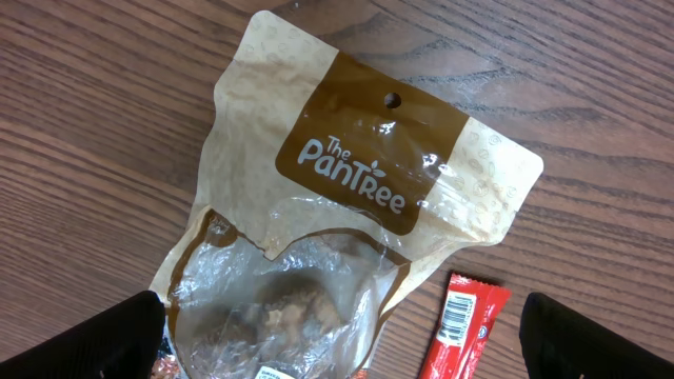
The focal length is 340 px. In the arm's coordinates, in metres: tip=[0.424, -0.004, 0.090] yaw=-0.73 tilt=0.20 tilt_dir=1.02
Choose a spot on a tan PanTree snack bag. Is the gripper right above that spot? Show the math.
Tan PanTree snack bag: pixel (359, 180)
Where the gripper would land: (341, 226)
Gap right in the image ≈ 0.008 m
Gap up in the image ≈ 0.022 m
Image right, in the arm's axes = (cos(yaw), sin(yaw)) = (cos(-0.73), sin(-0.73)) = (0.745, -0.667)
Image up, in the arm's axes = (-sin(yaw), cos(yaw)) = (0.667, 0.745)
Move = gap right · image right + gap up · image up = 0.008 · (0.745, -0.667) + 0.022 · (0.667, 0.745) = (0.021, 0.011) m
Target = tip + move = (0.424, -0.004) + (0.021, 0.011) = (0.445, 0.007) m
Length of the move = √(0.021² + 0.011²) = 0.024 m
Lined up (within 0.02 m)? 0.024 ≥ 0.02, so no
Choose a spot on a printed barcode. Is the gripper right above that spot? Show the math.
Printed barcode: pixel (459, 304)
Where the gripper would land: (341, 226)
Gap right in the image ≈ 0.067 m
Gap up in the image ≈ -0.052 m
Image right, in the arm's axes = (cos(yaw), sin(yaw)) = (cos(-0.73), sin(-0.73)) = (0.745, -0.667)
Image up, in the arm's axes = (-sin(yaw), cos(yaw)) = (0.667, 0.745)
Move = gap right · image right + gap up · image up = 0.067 · (0.745, -0.667) + (-0.052) · (0.667, 0.745) = (0.015, -0.083) m
Target = tip + move = (0.424, -0.004) + (0.015, -0.083) = (0.439, -0.087) m
Length of the move = √(0.015² + (-0.083)²) = 0.084 m
Lined up (within 0.02 m)? 0.084 ≥ 0.02, so no
